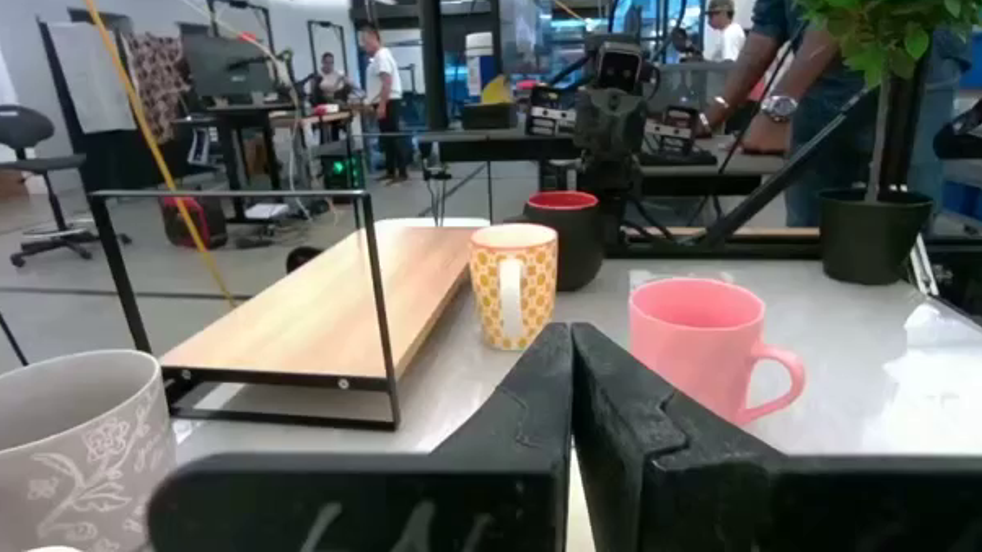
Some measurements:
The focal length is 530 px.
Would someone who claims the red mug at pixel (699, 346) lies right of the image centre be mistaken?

No

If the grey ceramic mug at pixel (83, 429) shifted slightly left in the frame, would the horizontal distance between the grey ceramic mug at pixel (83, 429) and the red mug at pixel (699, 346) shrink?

No

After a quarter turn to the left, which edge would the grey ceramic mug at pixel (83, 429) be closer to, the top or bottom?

Bottom

